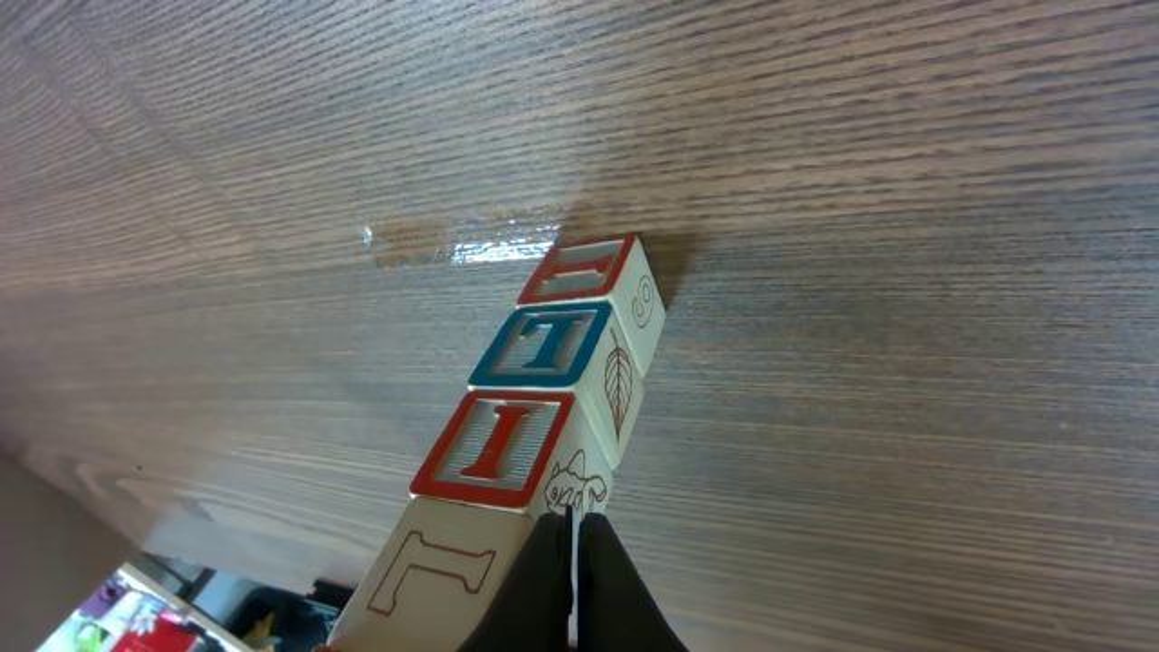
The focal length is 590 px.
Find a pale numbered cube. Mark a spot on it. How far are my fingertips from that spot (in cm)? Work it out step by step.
Where the fingertips would meet: pixel (572, 540), depth: about 9.5 cm
Pale numbered cube: pixel (593, 270), depth: about 16.0 cm
Forward = object depth - fingertip depth = 16.0 - 9.5 = 6.5 cm
Right of the fingertips: about 0.5 cm
Down from the fingertips: about -4.9 cm
Straight-line distance = sqrt(forward^2 + right^2 + down^2) = sqrt(6.5^2 + 0.5^2 + (-4.9)^2) = 8.2 cm
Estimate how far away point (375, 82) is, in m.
0.163
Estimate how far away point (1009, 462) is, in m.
0.178
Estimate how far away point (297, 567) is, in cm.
54.5
